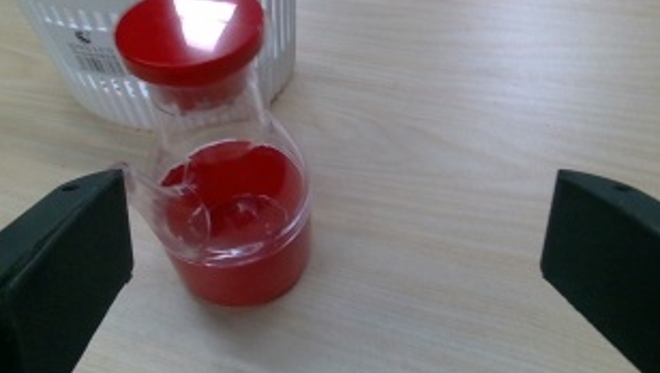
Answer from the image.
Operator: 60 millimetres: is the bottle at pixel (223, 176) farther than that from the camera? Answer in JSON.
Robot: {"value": true}
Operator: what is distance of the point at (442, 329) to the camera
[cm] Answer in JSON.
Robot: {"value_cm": 19.4}
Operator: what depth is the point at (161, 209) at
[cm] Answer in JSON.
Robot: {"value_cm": 15.3}
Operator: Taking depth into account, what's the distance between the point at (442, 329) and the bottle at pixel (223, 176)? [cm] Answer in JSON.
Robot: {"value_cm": 11.0}
